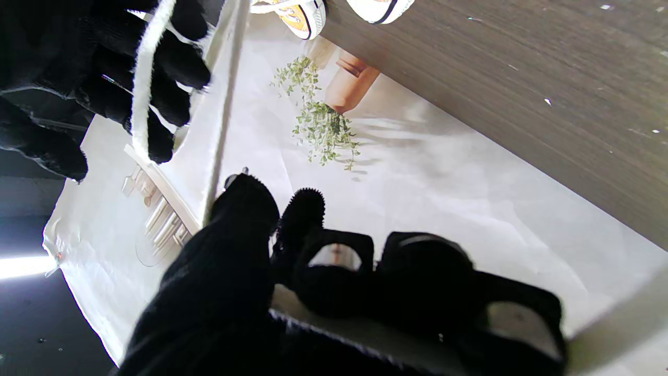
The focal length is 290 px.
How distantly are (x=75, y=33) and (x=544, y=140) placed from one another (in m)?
0.407

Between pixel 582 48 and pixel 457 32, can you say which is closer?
pixel 582 48

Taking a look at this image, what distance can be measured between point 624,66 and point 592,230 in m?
0.292

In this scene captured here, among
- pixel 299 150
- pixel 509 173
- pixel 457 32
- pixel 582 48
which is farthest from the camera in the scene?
pixel 299 150

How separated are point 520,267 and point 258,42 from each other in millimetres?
680

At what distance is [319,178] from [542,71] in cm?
40.5

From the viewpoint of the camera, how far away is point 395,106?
0.504m

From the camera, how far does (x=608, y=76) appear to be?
0.175 metres

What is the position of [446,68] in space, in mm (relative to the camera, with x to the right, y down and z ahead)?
(141, -154, 325)

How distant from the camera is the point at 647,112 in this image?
17.6cm

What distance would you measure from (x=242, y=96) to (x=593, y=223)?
2.230ft

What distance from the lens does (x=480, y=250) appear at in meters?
0.429

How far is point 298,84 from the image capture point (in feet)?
1.971

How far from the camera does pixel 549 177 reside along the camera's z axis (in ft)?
1.260

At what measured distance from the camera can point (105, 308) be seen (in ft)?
2.658

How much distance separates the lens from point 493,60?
0.813ft

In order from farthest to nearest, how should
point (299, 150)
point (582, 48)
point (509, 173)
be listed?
point (299, 150) → point (509, 173) → point (582, 48)

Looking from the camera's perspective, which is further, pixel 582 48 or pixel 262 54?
pixel 262 54

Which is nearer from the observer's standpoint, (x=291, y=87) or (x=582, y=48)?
(x=582, y=48)

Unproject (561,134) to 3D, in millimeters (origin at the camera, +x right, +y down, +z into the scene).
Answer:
(230, -66, 272)

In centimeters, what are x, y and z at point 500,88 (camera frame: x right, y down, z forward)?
(17.5, -11.3, 28.0)

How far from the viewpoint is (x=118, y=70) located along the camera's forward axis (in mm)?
177

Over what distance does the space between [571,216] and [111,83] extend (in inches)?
20.24
